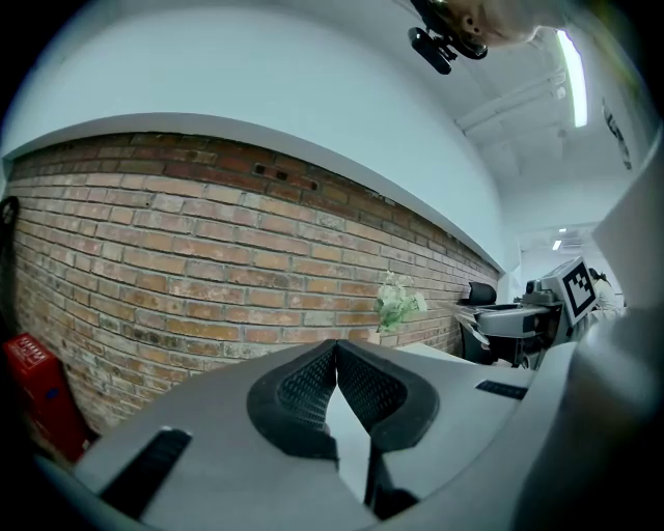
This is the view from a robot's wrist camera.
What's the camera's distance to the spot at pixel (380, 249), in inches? I'd say 25.4 inches.
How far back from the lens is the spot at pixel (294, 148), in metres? The spot at pixel (294, 148) sits about 0.408 metres away.
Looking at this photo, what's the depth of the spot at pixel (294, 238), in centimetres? Depth: 49.0 centimetres.
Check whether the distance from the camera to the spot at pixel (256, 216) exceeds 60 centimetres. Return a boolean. False
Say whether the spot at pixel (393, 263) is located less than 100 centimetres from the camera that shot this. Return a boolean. True
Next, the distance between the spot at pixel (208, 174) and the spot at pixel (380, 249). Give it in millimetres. I'd say 682 millimetres.
